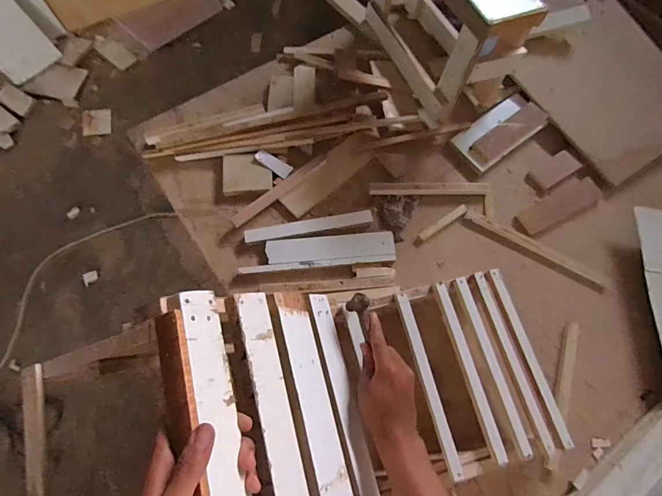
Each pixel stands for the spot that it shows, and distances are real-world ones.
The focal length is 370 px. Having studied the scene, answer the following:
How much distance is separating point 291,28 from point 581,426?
208.0 centimetres

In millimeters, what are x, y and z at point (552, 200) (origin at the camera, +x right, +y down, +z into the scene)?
(479, -102, 798)

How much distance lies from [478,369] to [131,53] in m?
2.164

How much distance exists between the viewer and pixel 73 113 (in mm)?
1650

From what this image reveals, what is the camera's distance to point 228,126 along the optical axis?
0.772m

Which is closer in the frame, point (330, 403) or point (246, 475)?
point (246, 475)

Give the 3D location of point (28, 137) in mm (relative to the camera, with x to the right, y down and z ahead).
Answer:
(-1309, -477, 1599)

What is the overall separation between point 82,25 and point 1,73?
16.31 inches

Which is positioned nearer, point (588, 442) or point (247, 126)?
point (588, 442)

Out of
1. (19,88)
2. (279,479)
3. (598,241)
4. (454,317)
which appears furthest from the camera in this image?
(19,88)

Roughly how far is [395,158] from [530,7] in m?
0.343

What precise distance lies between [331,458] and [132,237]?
4.475ft

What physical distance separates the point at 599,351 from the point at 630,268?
18.0 cm

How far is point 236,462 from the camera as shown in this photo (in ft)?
1.087

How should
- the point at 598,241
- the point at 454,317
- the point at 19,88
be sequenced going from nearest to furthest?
1. the point at 454,317
2. the point at 598,241
3. the point at 19,88

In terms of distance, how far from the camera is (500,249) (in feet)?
2.443

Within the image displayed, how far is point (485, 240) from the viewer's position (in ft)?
2.450

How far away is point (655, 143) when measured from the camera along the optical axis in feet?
2.627

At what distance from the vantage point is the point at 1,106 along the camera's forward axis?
1.628 meters

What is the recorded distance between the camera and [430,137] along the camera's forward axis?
79.7cm

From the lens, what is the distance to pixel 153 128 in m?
0.771

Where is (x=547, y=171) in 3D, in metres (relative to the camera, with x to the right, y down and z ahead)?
(0.474, -0.168, 0.811)

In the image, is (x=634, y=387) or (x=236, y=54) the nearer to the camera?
(x=634, y=387)
